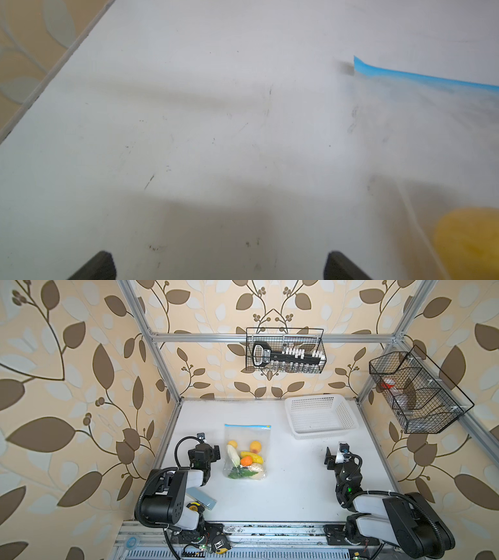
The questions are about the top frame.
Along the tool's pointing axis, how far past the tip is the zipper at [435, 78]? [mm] 133
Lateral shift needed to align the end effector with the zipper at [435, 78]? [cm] right: 19.5
